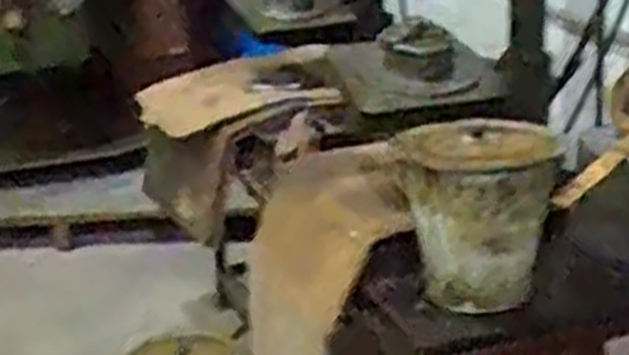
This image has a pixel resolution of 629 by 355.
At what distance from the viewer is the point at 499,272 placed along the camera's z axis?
58.54 inches

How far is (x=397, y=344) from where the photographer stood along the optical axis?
1.880 meters

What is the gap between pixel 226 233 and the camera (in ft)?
8.876

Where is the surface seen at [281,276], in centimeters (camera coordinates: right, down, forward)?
(-5.9, 17.6, 177.5)

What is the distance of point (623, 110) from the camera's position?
69.16 inches

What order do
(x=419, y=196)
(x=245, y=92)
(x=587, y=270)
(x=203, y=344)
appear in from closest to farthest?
1. (x=419, y=196)
2. (x=587, y=270)
3. (x=203, y=344)
4. (x=245, y=92)

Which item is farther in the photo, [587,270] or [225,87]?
[225,87]

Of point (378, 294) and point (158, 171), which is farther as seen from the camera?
point (158, 171)

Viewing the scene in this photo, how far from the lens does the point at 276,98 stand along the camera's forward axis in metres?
2.441

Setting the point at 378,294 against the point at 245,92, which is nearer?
the point at 378,294

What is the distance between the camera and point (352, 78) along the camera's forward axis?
175.5cm

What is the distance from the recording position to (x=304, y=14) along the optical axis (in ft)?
8.650

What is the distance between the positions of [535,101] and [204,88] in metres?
1.024

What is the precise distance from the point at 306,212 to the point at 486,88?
0.429 m

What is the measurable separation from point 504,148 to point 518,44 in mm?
499

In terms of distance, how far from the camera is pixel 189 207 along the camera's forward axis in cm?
254.5

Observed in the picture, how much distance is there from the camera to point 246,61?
262.4cm

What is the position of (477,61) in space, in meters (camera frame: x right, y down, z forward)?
(0.294, -0.208, 1.785)

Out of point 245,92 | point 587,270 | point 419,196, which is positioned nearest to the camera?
point 419,196

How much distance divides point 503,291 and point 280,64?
4.253ft

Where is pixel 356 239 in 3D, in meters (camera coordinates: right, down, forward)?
(0.068, 0.099, 1.596)

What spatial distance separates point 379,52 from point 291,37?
94.1 centimetres

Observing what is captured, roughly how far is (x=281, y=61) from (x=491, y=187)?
4.500 feet
